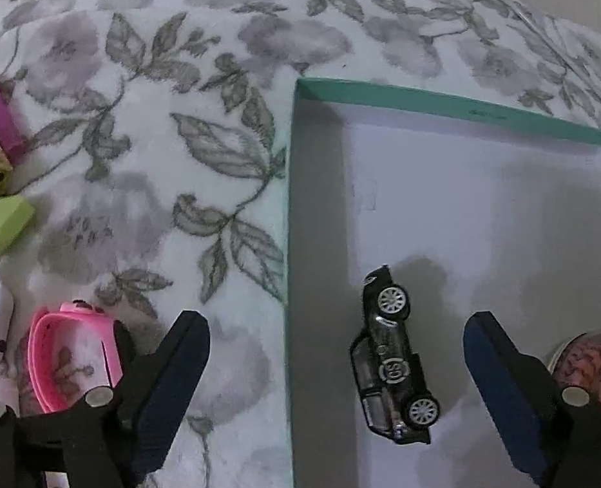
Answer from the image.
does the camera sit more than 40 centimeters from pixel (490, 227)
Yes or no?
no
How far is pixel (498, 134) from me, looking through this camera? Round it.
21 centimeters
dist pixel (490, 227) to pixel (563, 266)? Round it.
6 centimeters
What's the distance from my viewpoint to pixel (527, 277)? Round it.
19 centimeters
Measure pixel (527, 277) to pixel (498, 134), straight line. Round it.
9 centimeters
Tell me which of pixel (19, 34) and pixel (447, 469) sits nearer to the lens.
pixel (447, 469)
